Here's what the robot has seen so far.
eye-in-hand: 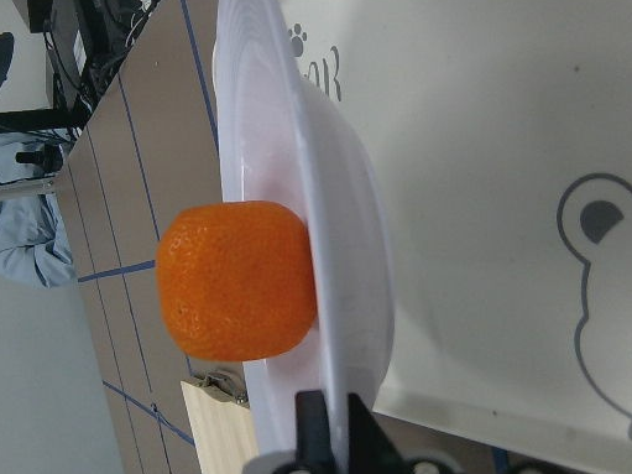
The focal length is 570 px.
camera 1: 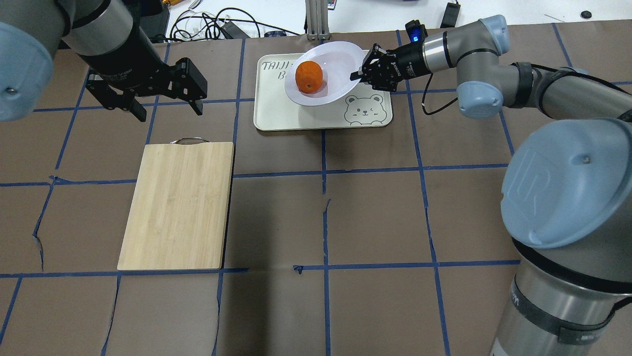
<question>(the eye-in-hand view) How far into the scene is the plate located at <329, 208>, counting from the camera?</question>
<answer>5.3 inches</answer>
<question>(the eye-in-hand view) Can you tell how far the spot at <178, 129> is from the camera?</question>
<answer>21.5 inches</answer>
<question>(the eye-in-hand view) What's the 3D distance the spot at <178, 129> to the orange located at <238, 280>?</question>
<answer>16.6 inches</answer>
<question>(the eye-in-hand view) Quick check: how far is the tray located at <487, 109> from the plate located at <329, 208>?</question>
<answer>5.2 inches</answer>
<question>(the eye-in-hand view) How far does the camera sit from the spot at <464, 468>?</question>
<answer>12.0 inches</answer>
